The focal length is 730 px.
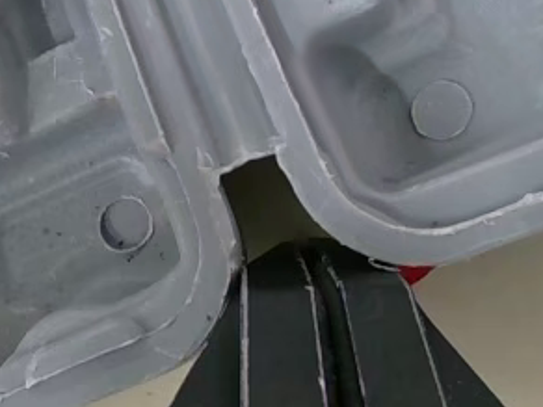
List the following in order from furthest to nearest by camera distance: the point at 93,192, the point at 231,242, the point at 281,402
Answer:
the point at 93,192 > the point at 231,242 > the point at 281,402

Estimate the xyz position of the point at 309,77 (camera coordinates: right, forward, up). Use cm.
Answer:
(0.4, 8.8, 1.5)

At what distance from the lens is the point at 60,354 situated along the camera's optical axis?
0.284ft

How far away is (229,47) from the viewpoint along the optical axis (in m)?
0.09

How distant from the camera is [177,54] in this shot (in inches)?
3.44

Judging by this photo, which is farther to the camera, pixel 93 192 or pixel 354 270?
pixel 93 192

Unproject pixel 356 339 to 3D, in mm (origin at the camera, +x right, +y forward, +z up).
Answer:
(8, 70, -13)

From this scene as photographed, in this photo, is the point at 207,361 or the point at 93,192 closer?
the point at 207,361

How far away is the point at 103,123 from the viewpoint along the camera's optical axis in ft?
0.34

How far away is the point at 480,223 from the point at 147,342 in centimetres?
3.9

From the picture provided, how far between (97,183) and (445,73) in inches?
2.11

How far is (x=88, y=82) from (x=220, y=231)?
0.108 feet

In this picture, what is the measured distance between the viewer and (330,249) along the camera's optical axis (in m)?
0.09

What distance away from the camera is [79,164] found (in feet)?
0.36

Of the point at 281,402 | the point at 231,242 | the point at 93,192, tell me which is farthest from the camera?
the point at 93,192

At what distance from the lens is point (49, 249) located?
0.370 feet

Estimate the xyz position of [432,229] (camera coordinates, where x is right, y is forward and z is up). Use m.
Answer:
(0.017, 0.077, -0.003)

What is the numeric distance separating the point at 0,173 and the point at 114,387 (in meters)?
0.04

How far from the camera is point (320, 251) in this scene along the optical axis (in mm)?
85

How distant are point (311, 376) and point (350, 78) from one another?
4.4 centimetres

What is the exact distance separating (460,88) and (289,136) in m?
0.03

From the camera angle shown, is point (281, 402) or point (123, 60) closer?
point (281, 402)

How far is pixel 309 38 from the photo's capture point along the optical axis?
0.09 m
